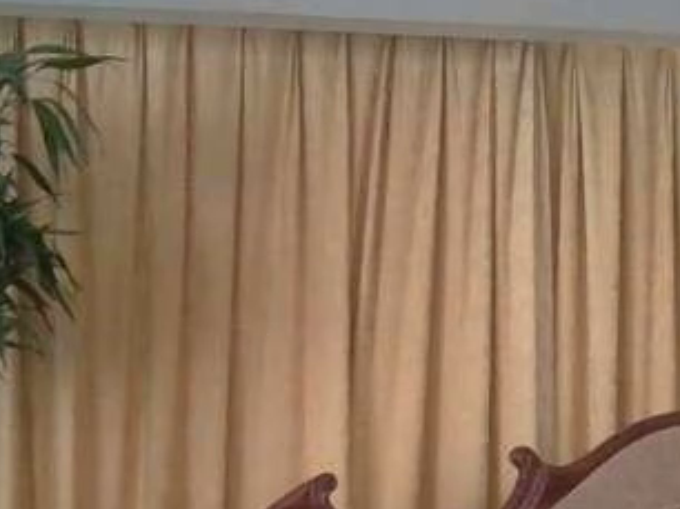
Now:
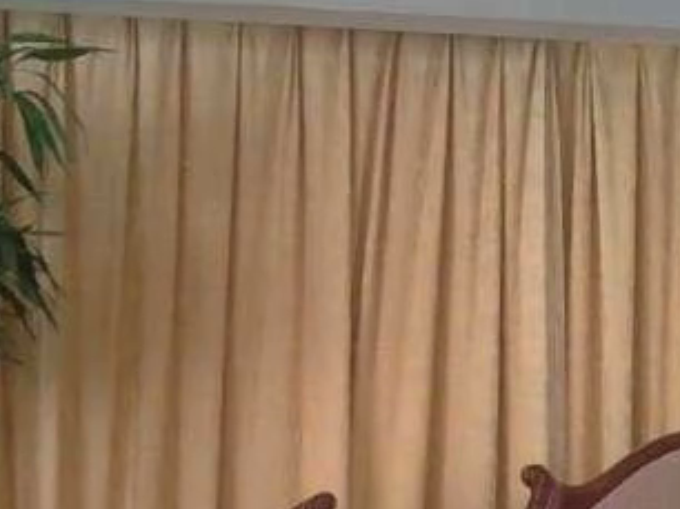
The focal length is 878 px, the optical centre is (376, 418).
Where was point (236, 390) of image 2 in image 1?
[242, 377]
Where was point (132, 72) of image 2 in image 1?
[140, 76]
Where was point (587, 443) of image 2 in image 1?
[574, 426]
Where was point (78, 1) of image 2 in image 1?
[91, 10]
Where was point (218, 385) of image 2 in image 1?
[225, 373]
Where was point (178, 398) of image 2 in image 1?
[188, 386]
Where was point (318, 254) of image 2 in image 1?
[319, 248]
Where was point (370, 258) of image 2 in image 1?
[367, 252]
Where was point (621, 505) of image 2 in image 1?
[602, 484]
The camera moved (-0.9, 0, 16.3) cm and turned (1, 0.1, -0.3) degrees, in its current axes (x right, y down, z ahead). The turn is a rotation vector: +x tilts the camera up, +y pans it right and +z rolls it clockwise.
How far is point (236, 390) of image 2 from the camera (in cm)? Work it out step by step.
Match in image 1: (242, 377)
Lens distortion: small
Corrected for the turn = (242, 377) rotated by (-1, -0.1, 0.3) degrees = (241, 392)
Disparity in x = 241 - 236 = 5 px, too small to triangulate
Estimated depth ≈ 278.6 cm
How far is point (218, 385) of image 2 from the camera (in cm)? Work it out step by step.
Match in image 1: (225, 373)
Lens distortion: small
Corrected for the turn = (225, 373) rotated by (-1, -0.1, 0.3) degrees = (224, 388)
Disparity in x = 224 - 218 = 6 px, too small to triangulate
Estimated depth ≈ 277.2 cm
